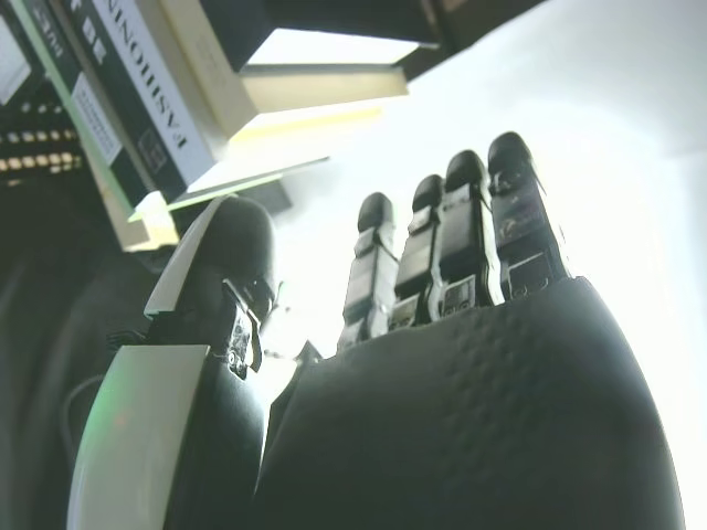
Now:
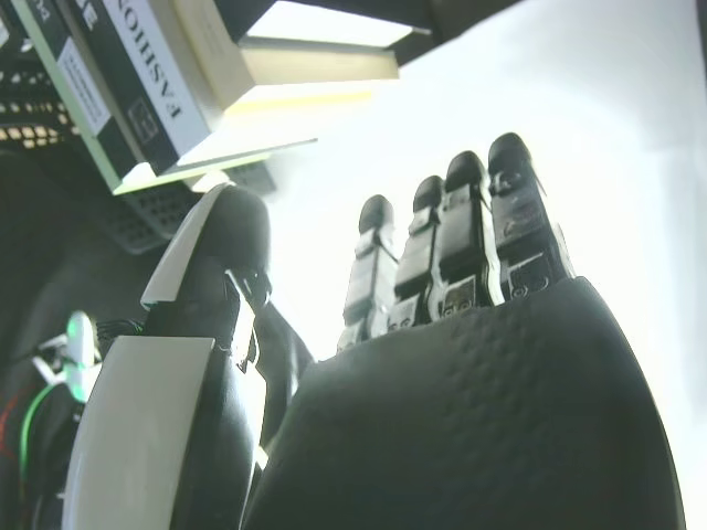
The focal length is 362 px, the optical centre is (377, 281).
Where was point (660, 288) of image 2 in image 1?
[692, 298]
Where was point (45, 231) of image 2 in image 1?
[74, 252]
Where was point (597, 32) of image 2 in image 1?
[612, 36]
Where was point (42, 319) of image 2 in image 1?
[71, 338]
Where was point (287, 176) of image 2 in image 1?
[303, 193]
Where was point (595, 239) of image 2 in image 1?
[620, 248]
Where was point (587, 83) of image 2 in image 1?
[604, 88]
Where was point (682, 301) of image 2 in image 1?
out of view
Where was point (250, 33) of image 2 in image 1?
[251, 62]
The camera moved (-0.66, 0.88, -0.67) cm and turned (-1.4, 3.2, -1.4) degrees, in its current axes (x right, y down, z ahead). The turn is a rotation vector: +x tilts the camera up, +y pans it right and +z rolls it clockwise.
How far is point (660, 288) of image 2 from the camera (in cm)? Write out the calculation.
In image 1: (692, 298)
Lens distortion: small
With the camera's turn undone = (692, 298) rotated by (1.4, -3.2, 1.4) degrees = (657, 296)
Parallax in y = 296 - 288 = 8 px, too small to triangulate
Depth: about 43.1 cm
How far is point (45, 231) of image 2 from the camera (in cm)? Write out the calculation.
In image 1: (74, 252)
Lens distortion: small
With the camera's turn undone = (74, 252) rotated by (1.4, -3.2, 1.4) degrees = (38, 233)
Parallax in x = 38 - 45 = -7 px, too small to triangulate
Depth: about 78.2 cm
